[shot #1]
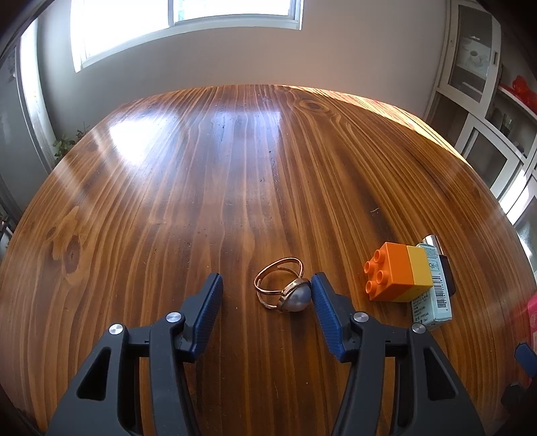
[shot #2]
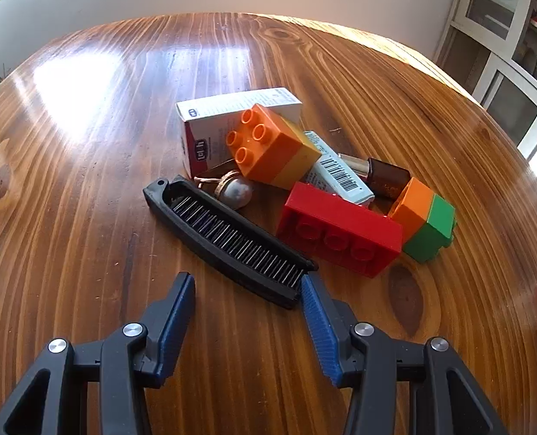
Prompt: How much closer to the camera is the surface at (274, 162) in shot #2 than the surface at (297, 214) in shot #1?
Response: 3.8 centimetres

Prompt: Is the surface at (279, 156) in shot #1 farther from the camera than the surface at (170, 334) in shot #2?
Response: yes

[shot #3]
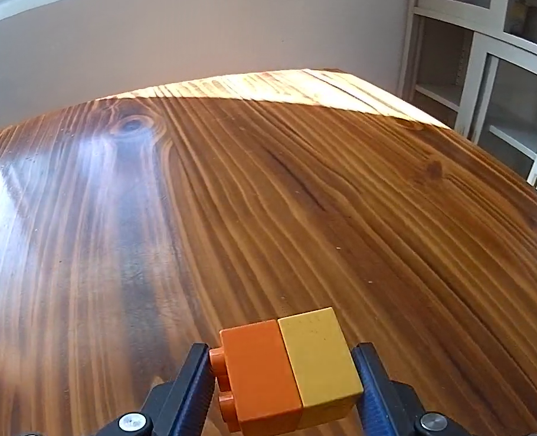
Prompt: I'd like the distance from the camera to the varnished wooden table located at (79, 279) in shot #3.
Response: 24.5 centimetres

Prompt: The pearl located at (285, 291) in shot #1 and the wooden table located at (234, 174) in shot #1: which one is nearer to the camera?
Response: the pearl

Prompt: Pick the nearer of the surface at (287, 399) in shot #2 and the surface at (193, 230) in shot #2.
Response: the surface at (287, 399) in shot #2

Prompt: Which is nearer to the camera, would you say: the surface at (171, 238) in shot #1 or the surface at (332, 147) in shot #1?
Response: the surface at (171, 238) in shot #1

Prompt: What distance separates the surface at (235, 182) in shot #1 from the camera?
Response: 20.2 centimetres

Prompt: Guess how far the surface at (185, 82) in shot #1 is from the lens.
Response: 85.0 centimetres

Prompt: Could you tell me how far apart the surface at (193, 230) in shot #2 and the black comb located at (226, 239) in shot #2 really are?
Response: 1.7 centimetres

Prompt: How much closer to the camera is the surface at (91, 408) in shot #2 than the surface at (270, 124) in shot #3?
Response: 38.6 centimetres

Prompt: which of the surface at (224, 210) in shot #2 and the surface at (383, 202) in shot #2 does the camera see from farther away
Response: the surface at (383, 202) in shot #2

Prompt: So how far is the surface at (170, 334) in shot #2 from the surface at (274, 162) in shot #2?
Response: 9.8 centimetres

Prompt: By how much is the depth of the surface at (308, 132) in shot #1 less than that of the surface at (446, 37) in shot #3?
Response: 101.1 centimetres

